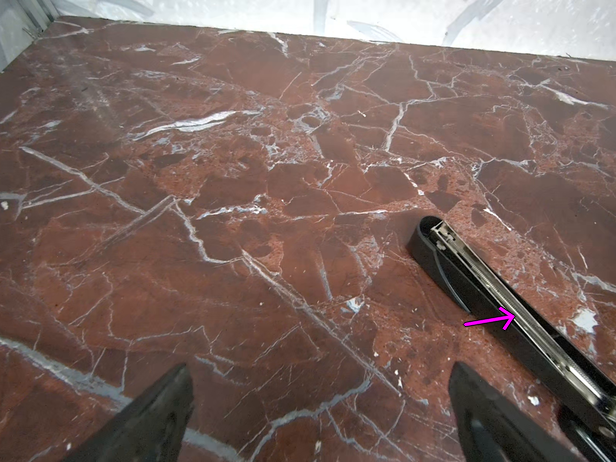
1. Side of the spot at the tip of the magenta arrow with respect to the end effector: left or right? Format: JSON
{"answer": "right"}
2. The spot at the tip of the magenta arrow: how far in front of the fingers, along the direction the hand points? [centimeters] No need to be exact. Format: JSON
{"answer_cm": 6}
